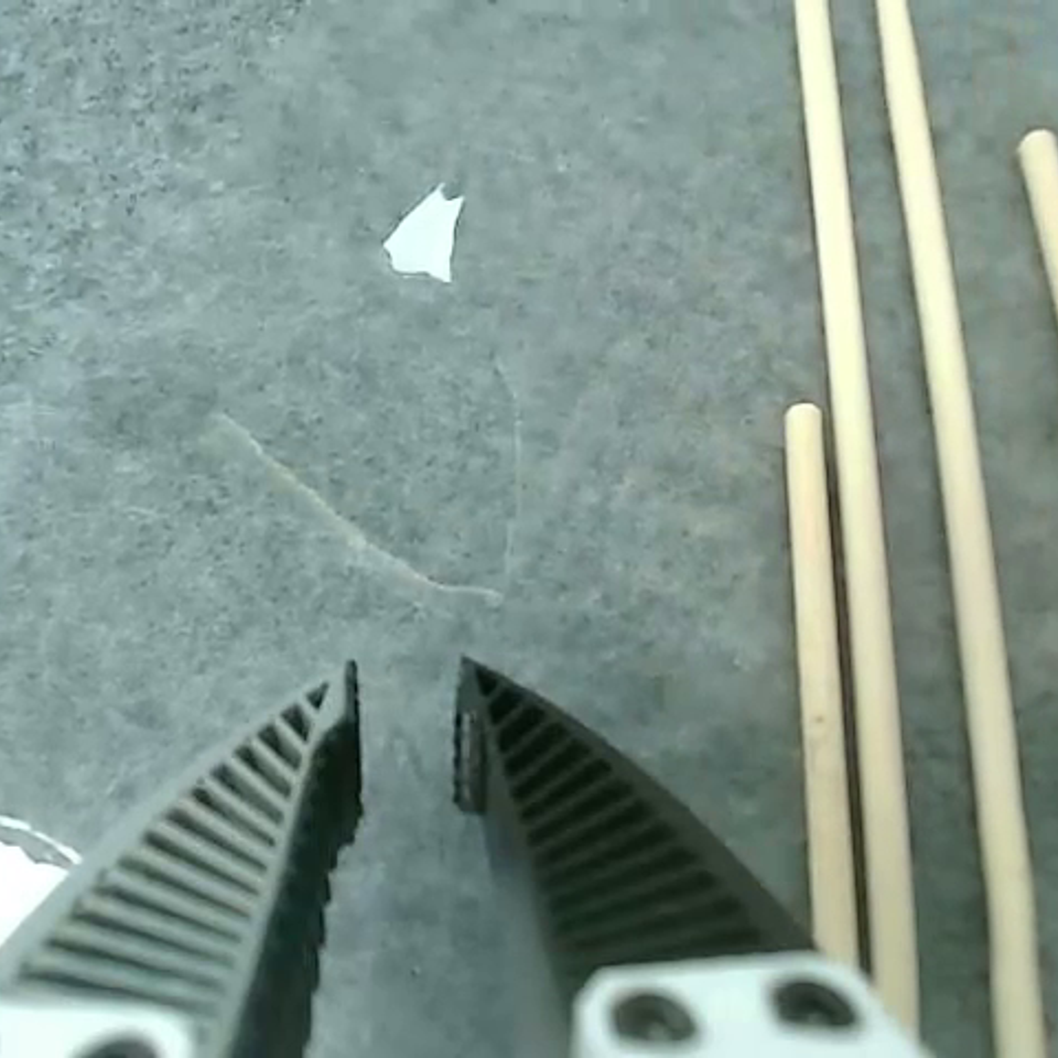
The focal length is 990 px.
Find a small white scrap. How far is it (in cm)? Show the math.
Position in the image: (424, 232)
Edges: (397, 225), (455, 235)
Size in pixels = sqrt((455 - 397)^2 + (235 - 225)^2) = 59 px
Physical size: about 1.1 cm
Distance from the camera = focal length * physical size / size in pixels = 990 * 1.1 / 59 = 18.5 cm
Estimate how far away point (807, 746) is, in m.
0.148
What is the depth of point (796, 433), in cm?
16.2
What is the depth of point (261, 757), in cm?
10.7
